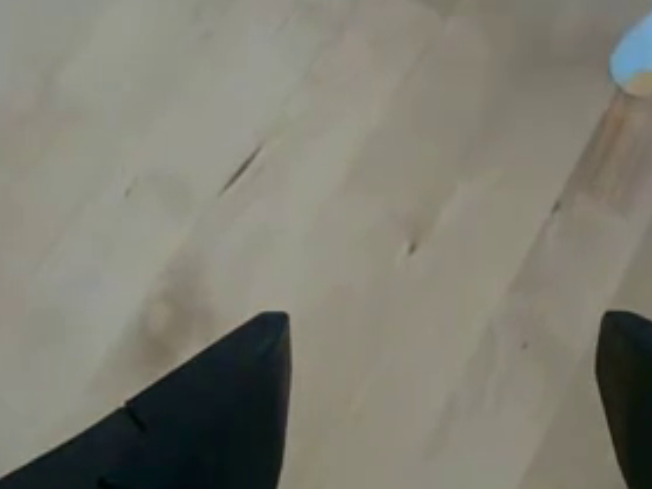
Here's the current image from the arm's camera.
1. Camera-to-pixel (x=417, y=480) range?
34.0 cm
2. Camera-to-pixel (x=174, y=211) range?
35.2 cm
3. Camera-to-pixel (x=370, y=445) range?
34.1 cm
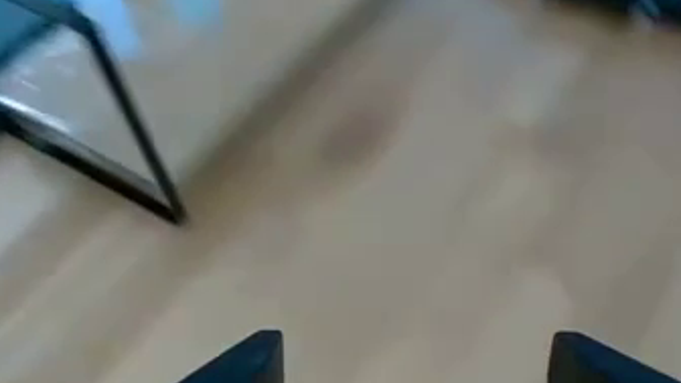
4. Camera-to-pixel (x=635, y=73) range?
57.0 cm
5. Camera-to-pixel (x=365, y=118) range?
55.4 cm
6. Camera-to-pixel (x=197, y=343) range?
43.1 cm
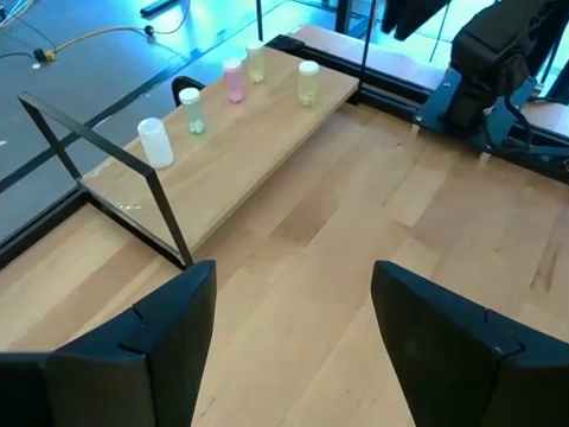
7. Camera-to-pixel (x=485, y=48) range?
48.3 cm
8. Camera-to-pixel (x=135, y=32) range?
250.3 cm
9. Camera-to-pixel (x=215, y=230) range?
45.2 cm
